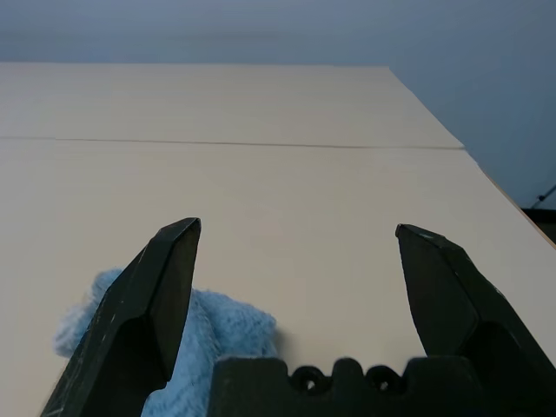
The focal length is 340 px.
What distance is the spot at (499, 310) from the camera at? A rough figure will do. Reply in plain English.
77 millimetres, roughly.
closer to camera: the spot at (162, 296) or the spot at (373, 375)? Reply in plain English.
the spot at (373, 375)
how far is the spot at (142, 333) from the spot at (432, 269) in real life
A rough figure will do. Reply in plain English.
Roughly 79 millimetres in a straight line.
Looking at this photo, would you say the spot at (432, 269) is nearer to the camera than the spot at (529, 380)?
No.
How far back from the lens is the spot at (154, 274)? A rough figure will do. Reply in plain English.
Close to 84 millimetres.
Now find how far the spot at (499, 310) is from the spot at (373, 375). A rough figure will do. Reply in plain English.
About 38 millimetres apart.
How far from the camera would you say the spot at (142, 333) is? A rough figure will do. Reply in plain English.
Its depth is about 76 millimetres.
